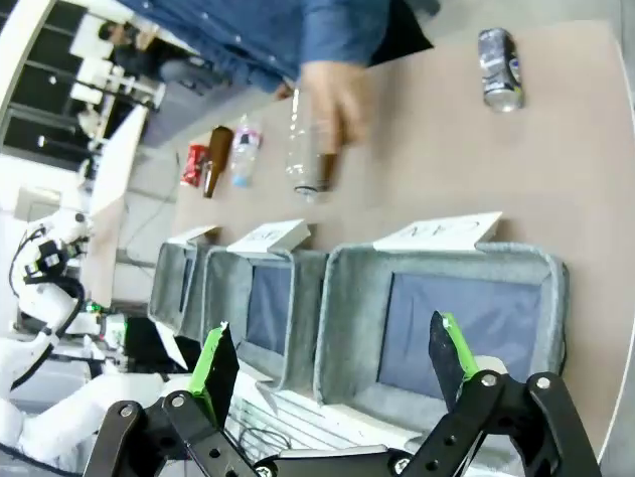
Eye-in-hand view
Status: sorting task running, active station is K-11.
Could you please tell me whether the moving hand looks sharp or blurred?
It looks blurred.

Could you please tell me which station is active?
K-11

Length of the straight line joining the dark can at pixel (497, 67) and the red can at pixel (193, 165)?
Around 868 millimetres

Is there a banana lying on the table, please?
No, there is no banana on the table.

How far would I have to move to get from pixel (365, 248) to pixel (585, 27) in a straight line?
Around 441 millimetres

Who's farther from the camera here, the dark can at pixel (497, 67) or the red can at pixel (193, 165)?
The red can

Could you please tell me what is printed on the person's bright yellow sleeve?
The sleeve is blue, not yellow.

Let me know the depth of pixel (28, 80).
Around 3778 millimetres

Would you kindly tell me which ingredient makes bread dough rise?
Yeast

